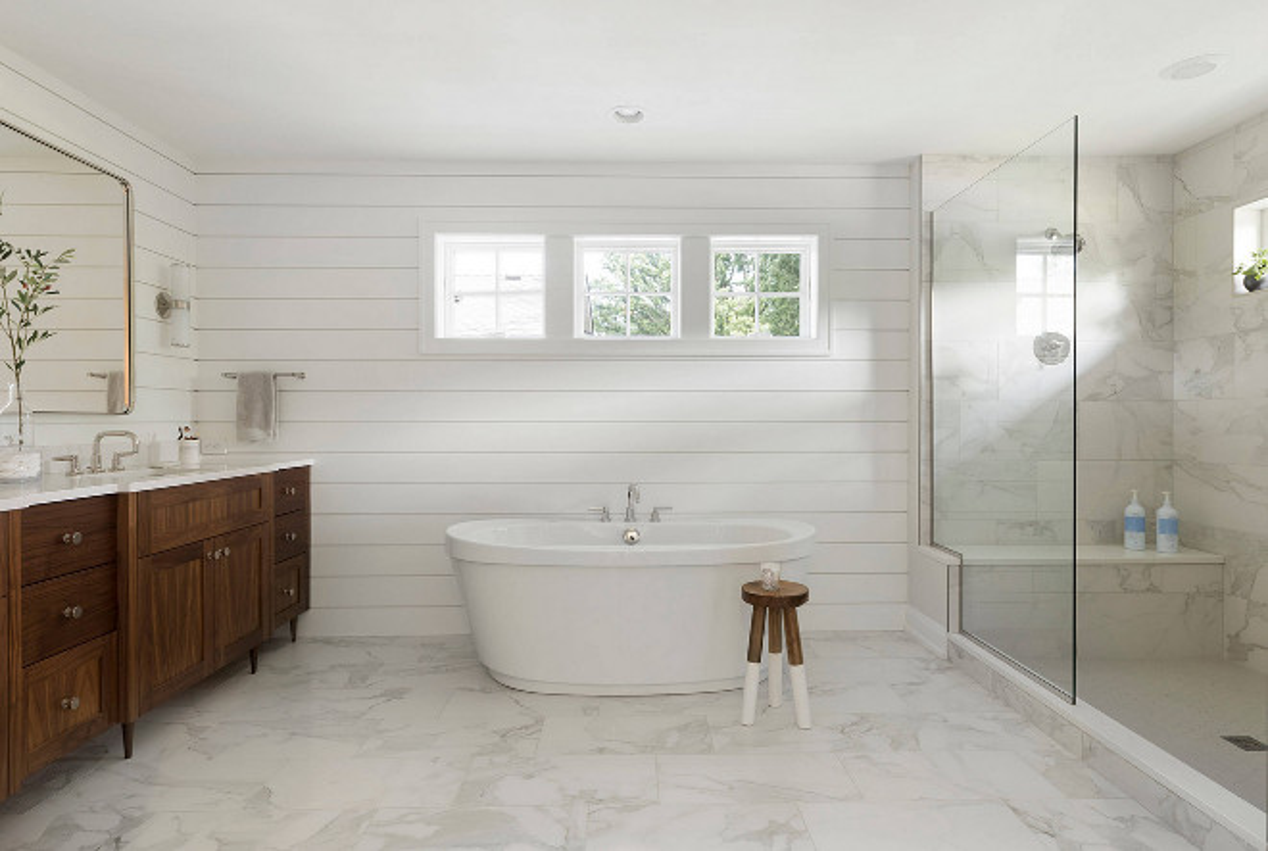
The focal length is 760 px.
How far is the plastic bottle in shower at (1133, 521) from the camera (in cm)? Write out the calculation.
Endpoints: (1135, 490), (1135, 551)
Physical size ≈ 28.3 cm
Size in pixels = 551 - 490 = 61 px
Distance = focal length · physical size / size in pixels = 760 · 28.3 / 61 = 352.6 cm
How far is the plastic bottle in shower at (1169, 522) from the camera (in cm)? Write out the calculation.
Endpoints: (1167, 491), (1167, 554)
Physical size ≈ 28.3 cm
Size in pixels = 554 - 491 = 63 px
Distance = focal length · physical size / size in pixels = 760 · 28.3 / 63 = 341.4 cm
